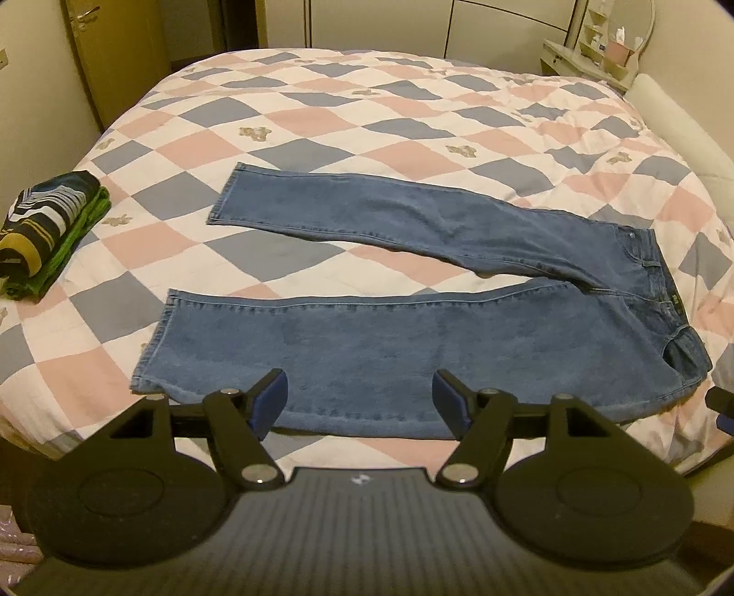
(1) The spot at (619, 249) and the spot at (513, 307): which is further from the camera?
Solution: The spot at (619, 249)
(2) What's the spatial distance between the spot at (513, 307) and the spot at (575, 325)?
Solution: 10.9 centimetres
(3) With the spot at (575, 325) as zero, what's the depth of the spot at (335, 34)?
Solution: 115.7 centimetres
